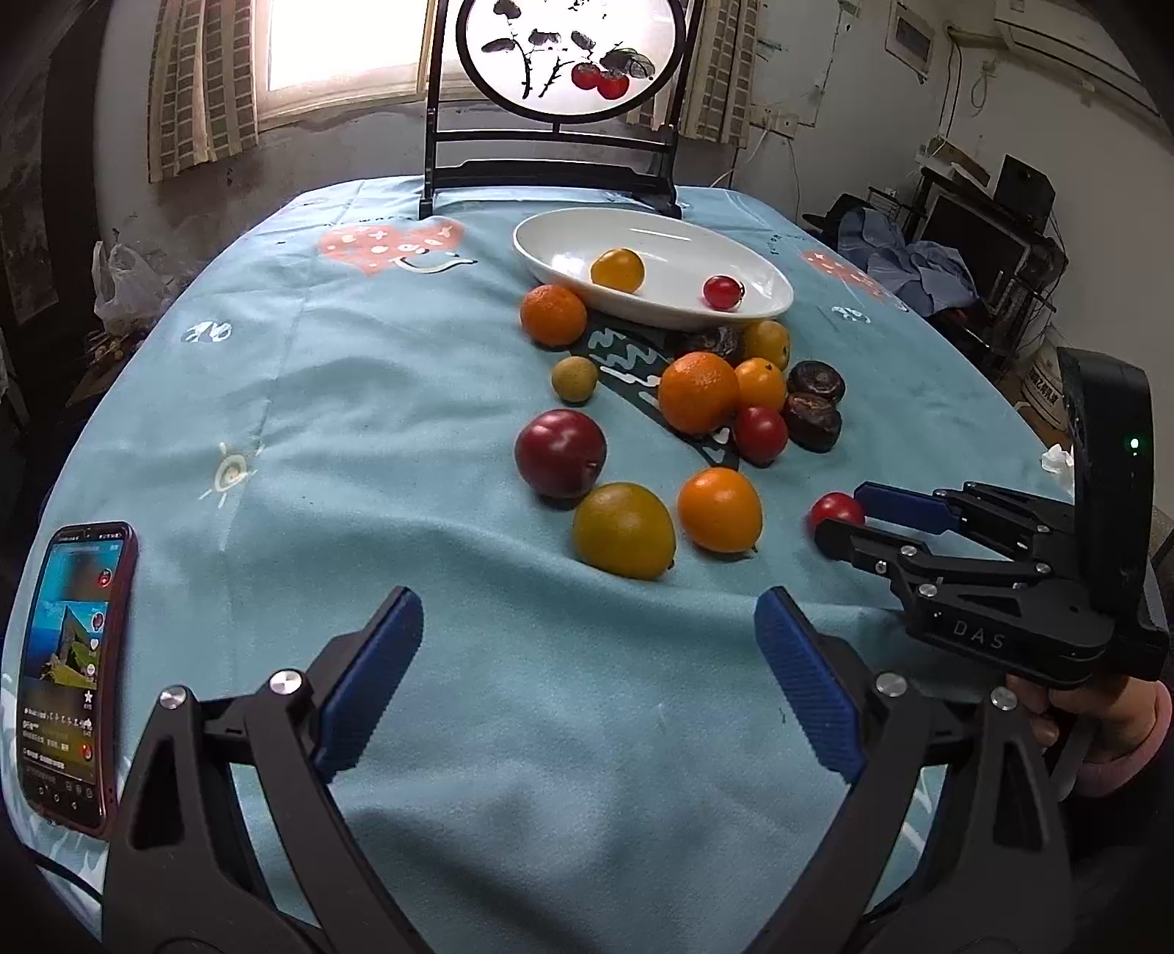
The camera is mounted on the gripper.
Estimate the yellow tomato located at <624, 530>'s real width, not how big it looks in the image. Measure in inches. 1.6 in.
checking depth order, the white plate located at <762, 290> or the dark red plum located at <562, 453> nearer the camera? The dark red plum.
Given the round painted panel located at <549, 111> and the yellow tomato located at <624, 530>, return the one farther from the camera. The round painted panel.
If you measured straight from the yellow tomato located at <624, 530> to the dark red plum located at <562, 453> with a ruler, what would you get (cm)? 4.4 cm.
